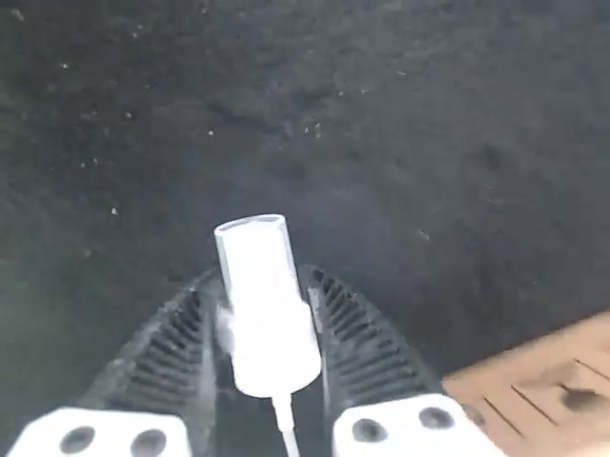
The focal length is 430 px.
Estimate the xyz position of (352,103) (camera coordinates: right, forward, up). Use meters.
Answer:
(0.016, 0.130, 0.036)

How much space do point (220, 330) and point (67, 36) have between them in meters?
0.091

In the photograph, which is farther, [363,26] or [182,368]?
[363,26]

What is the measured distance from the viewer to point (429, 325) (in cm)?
14.3

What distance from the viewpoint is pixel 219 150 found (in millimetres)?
129

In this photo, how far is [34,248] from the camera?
0.422 feet

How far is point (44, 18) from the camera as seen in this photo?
11.9 cm

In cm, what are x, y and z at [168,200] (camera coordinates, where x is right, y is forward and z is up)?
(-3.9, 13.0, 0.7)

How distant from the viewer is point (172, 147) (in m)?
0.127

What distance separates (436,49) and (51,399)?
0.160 metres

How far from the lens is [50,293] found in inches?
5.17

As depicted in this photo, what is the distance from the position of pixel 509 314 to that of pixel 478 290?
1.4 centimetres

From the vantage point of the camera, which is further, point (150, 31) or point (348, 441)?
point (150, 31)

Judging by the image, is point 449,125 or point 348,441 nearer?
point 348,441

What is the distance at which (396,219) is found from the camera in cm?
13.7

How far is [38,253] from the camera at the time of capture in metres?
0.129

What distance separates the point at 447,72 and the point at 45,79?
0.382 ft

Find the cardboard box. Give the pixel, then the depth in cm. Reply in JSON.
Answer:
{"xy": [543, 382], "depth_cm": 12.8}
